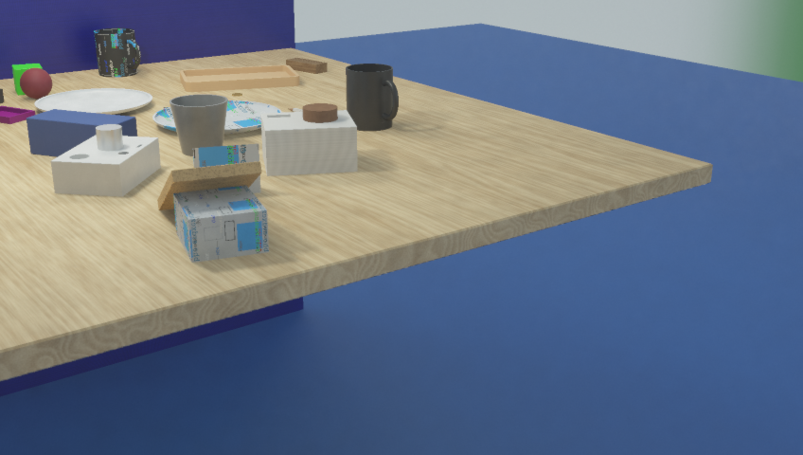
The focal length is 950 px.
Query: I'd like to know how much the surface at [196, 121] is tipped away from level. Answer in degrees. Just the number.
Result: 81
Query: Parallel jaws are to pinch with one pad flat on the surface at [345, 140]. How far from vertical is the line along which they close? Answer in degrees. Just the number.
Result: 90
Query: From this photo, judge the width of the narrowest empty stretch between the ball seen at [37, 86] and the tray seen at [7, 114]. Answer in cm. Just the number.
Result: 8.7
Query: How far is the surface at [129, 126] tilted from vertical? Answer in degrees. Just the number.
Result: 0
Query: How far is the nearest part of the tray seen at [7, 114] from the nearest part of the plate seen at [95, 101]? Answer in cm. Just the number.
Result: 0.8
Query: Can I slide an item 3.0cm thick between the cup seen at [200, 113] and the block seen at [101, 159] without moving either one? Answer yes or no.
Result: Yes
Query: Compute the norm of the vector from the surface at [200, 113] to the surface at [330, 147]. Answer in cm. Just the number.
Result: 20.6
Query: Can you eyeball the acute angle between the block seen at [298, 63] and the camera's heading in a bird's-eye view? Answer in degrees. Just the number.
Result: 50
